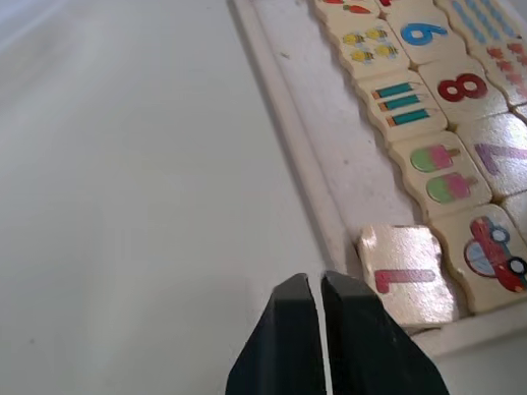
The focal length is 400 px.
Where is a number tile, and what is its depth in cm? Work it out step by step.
Position in the image: (401, 257)
Edge pixels: (391, 226), (421, 326)
Size in the image = sqrt((421 - 391)^2 + (326 - 226)^2) = 104 px
True size: about 3.6 cm
Distance = focal length * true size / size in the image = 400 * 3.6 / 104 = 13.8 cm
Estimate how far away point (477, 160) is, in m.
0.155
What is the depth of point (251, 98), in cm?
17.7
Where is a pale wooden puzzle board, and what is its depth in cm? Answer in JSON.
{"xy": [353, 187], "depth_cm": 15.4}
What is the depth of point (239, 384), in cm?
6.6
